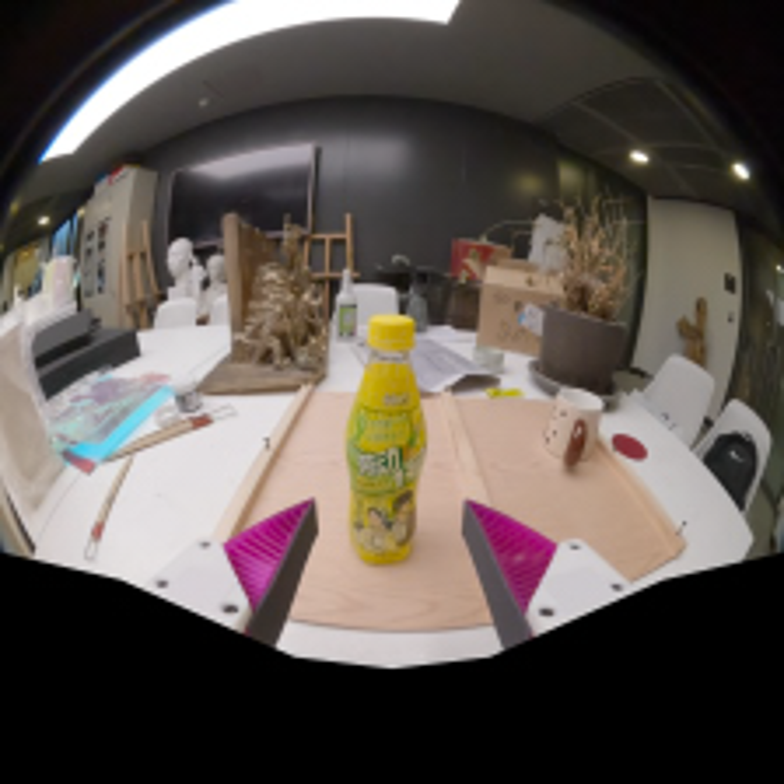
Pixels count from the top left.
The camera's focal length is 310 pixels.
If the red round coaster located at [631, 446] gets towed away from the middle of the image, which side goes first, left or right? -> right
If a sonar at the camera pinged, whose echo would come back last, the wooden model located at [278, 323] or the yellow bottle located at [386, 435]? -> the wooden model
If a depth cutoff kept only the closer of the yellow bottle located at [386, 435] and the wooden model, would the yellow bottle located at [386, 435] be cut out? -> no
